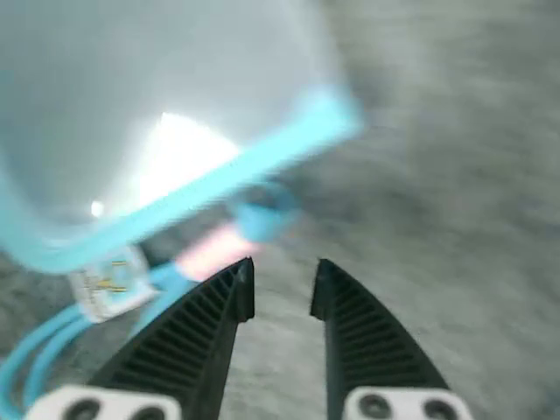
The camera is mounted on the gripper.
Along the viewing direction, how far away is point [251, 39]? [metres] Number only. 0.141
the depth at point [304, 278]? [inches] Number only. 6.3
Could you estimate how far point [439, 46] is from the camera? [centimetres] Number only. 14.1
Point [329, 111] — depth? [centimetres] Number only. 14.6
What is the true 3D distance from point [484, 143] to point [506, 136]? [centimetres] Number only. 0.8
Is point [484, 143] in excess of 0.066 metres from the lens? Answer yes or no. Yes
